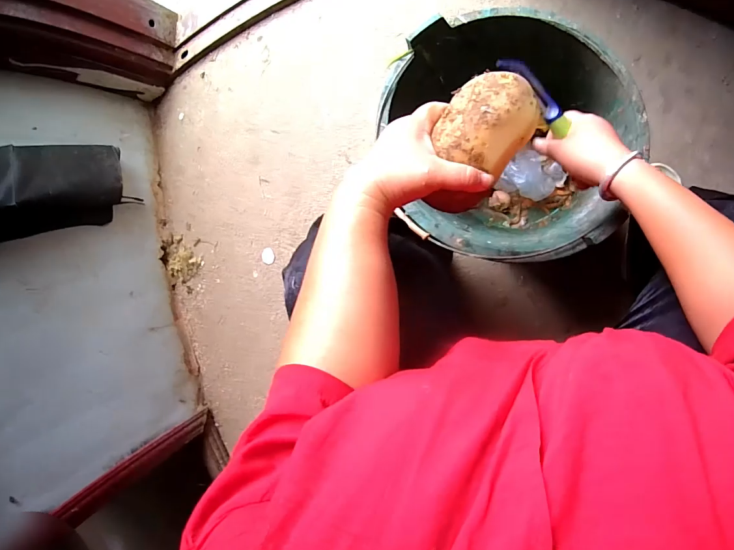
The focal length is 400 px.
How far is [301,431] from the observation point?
0.227m

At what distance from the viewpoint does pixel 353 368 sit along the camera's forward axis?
28.1 centimetres

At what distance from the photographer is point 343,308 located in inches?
11.54

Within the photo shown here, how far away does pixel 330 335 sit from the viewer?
28.7 centimetres

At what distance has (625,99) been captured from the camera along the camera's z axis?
16.06 inches

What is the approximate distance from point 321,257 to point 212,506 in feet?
0.642

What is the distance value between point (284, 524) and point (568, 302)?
2.331 feet

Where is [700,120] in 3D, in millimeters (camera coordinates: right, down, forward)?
(661, -360, 582)

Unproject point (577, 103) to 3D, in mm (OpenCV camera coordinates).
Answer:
(345, -315, 592)

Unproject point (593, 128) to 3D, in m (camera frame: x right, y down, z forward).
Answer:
(0.210, -0.151, 0.330)

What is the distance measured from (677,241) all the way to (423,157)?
0.717 feet

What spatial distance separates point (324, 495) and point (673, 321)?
0.349 meters

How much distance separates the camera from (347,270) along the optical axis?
300mm

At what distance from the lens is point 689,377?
0.164 m

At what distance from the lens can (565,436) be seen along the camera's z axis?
6.61 inches

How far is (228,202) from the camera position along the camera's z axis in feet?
3.235

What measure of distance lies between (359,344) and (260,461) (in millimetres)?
111
